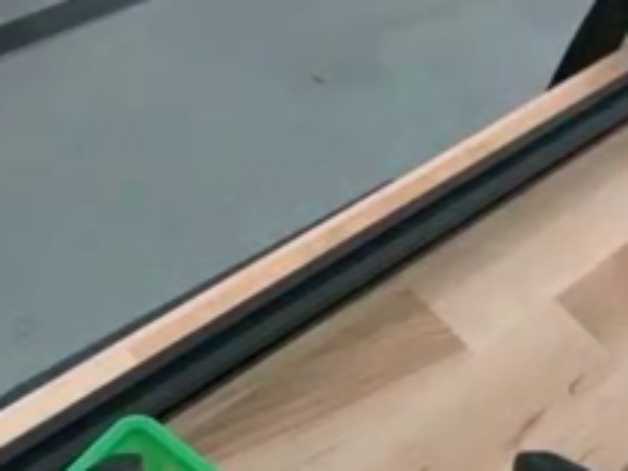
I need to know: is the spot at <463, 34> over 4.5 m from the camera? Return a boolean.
false
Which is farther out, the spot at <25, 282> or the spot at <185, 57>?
spot at <185, 57>
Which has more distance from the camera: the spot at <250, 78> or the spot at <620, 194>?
spot at <250, 78>
